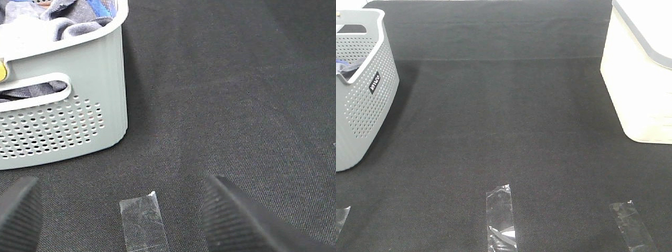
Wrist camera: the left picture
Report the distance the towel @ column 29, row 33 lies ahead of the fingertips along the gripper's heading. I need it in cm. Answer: 33.2
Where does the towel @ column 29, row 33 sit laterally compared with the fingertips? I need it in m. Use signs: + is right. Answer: -0.112
